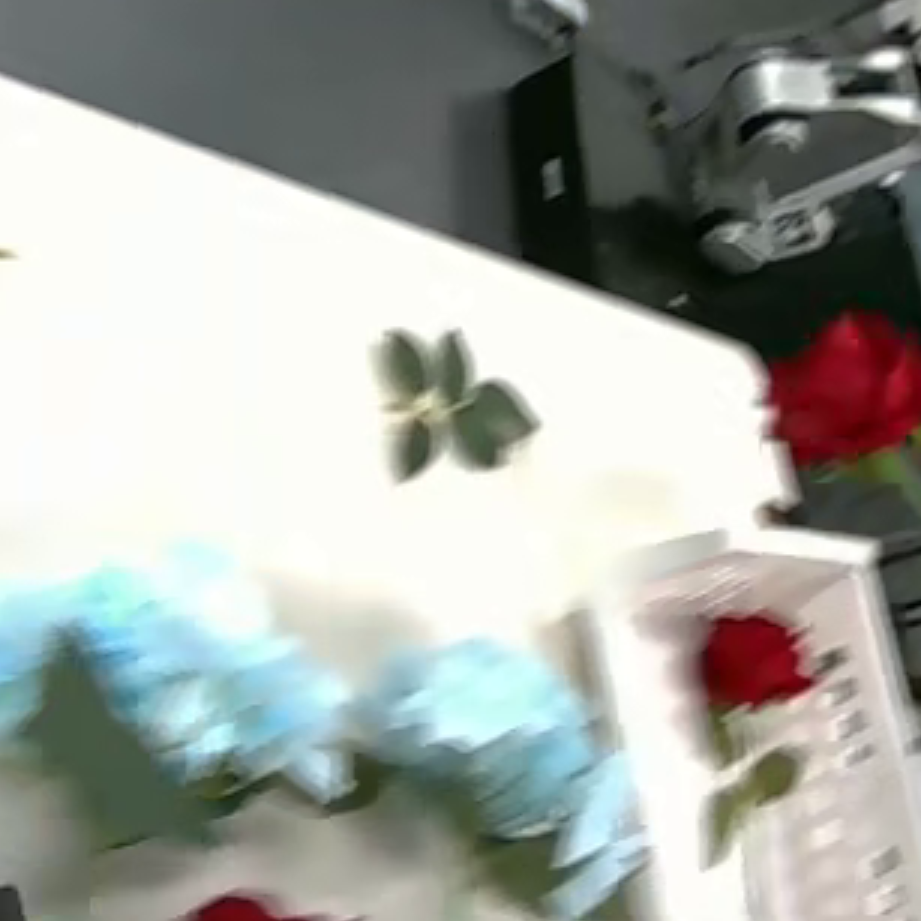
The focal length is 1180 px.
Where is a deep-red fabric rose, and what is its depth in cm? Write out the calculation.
Position in the image: (751, 661)
Endpoints: (700, 661), (811, 661)
Span in the image = 811 − 700 = 111 px
Actual span ≈ 7.9 cm
Distance = focal length × actual span / span in the image = 1180 × 7.9 / 111 = 84.0 cm
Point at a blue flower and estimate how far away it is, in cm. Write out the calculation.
Position in the image: (517, 742)
Endpoints: (399, 658), (639, 863)
Span in the image = √((639 − 399)² + (863 − 658)²) = 316 px
Actual span ≈ 16.0 cm
Distance = focal length × actual span / span in the image = 1180 × 16.0 / 316 = 59.7 cm
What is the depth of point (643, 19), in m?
3.320
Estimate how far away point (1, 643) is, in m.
0.398
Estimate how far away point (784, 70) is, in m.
2.174
